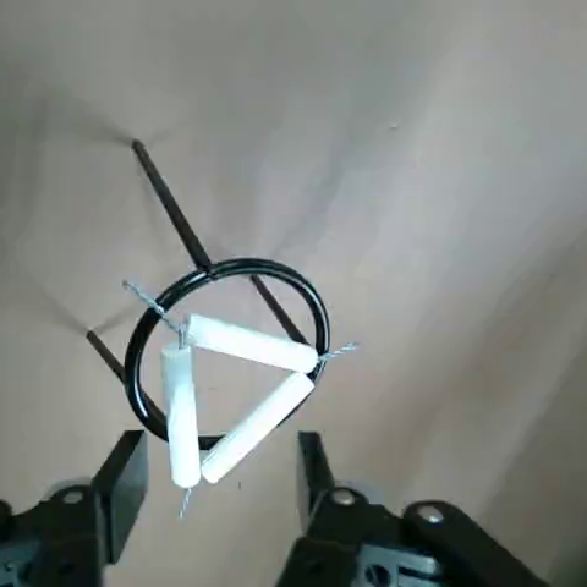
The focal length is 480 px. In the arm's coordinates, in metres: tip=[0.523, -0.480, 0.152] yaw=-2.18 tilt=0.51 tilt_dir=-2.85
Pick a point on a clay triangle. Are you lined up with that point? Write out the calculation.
Clay triangle: pixel (229, 388)
Going straight down, the gripper lands at: (135, 286)
Error right in the image ~ 0.058 m
Error up in the image ~ -0.091 m
Image right, in the arm's axes = (cos(yaw), sin(yaw)) = (cos(-2.18), sin(-2.18)) = (-0.572, -0.820)
Image up, in the arm's axes = (-sin(yaw), cos(yaw)) = (0.820, -0.572)
Move = error right * image right + error up * image up = 0.058 * (-0.572, -0.820) + (-0.091) * (0.820, -0.572) = (-0.108, 0.004) m
New position = tip + move = (0.523, -0.480) + (-0.108, 0.004) = (0.415, -0.476) m
Distance to move = sqrt((-0.108)**2 + 0.004**2) = 0.108 m
Lined up (within 0.02 m)? 0.108 >= 0.02, so no
